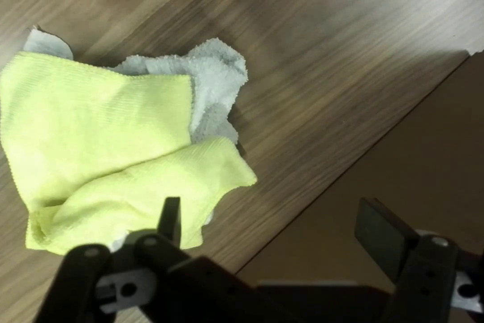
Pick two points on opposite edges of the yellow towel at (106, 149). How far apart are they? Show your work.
Real size ≈ 17.8 cm
Edges: (6, 154), (232, 144)
Size in pixels = √((232 - 6)² + (154 - 144)²) = 226 px
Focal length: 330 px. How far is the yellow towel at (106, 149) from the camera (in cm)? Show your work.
Distance from the camera = focal length × real size / size in pixels = 330 × 17.8 / 226 = 26.0 cm
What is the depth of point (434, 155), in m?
0.28
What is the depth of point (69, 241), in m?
0.25
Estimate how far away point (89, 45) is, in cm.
28.1
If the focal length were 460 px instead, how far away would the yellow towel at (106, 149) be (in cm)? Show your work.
Distance from the camera = focal length × real size / size in pixels = 460 × 17.8 / 226 = 36.2 cm
